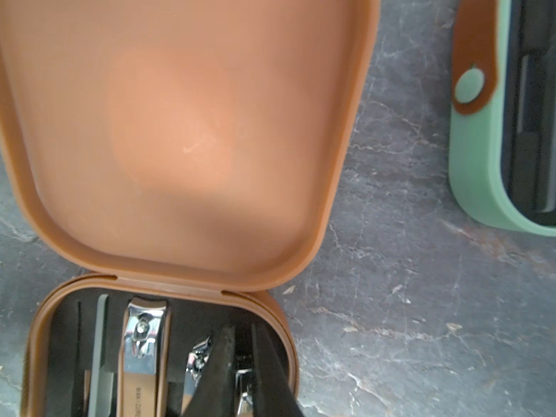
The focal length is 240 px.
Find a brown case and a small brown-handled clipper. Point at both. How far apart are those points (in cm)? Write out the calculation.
Brown case: at (173, 113), depth ≈ 7.8 cm
Small brown-handled clipper: at (147, 319), depth ≈ 9.4 cm
Gap in the image plane ≈ 7.1 cm
Depth gap = 9.4 − 7.8 = 1.6 cm
Straight-line distance = √(gap in the image plane² + depth gap²) = √(7.1² + 1.6²) = 7.3 cm
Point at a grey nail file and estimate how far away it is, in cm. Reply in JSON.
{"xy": [102, 381], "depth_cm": 9.9}
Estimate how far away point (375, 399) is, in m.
0.11
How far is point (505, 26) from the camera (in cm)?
8.7
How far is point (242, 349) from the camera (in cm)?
9.7
